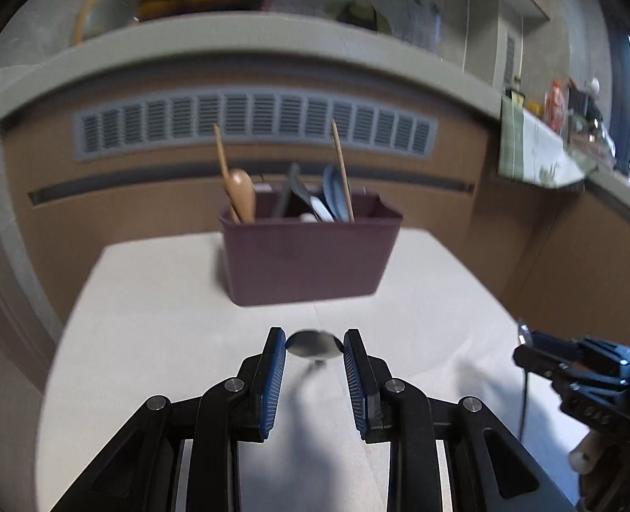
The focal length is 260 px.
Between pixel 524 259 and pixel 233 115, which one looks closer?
pixel 233 115

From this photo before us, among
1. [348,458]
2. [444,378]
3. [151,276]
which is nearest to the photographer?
[348,458]

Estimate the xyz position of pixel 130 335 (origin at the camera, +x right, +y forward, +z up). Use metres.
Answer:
(-0.191, 0.212, -0.080)

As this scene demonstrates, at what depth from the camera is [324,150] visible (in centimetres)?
36.8

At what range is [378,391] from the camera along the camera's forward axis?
0.071m

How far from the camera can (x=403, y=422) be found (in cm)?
5.7

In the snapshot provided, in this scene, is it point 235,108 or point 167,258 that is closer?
point 235,108

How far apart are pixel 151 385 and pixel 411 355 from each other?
253 millimetres

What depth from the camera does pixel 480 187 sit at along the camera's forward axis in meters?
0.487

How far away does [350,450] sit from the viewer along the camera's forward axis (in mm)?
157

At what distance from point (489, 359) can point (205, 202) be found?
1.445 feet

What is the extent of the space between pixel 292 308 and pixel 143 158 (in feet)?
0.969

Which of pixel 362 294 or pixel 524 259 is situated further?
pixel 524 259

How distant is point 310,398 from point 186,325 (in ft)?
0.473

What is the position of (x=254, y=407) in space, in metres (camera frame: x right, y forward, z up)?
(-0.018, 0.066, -0.044)

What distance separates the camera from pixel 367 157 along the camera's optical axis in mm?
391

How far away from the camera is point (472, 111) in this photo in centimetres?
38.2

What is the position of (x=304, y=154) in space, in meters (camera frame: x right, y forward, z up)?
(-0.016, 0.365, 0.149)

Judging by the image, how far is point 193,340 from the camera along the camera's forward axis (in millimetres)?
226

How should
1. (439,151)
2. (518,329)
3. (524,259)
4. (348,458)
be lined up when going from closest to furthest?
(348,458)
(518,329)
(439,151)
(524,259)

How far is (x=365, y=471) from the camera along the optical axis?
5.59 inches

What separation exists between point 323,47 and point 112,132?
310 mm

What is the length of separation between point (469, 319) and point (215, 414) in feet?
1.102
